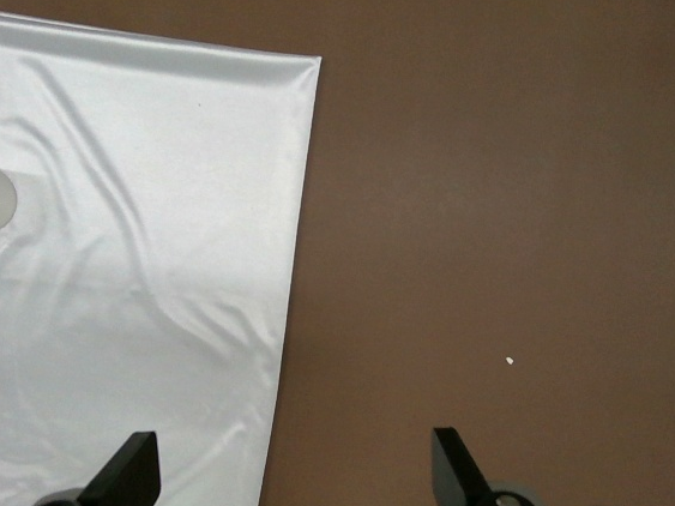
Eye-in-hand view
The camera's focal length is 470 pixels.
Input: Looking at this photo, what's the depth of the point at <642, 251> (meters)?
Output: It's roughly 0.607 m from the lens.
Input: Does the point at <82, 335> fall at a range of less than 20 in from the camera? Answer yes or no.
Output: No
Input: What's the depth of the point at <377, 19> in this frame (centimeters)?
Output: The camera is 59.5 cm from the point at <377, 19>.
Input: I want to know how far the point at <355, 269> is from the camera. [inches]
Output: About 24.1 in from the camera.
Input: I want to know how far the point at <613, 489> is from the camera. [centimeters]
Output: Depth: 62.4 cm.
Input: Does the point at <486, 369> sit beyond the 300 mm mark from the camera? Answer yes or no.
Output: Yes
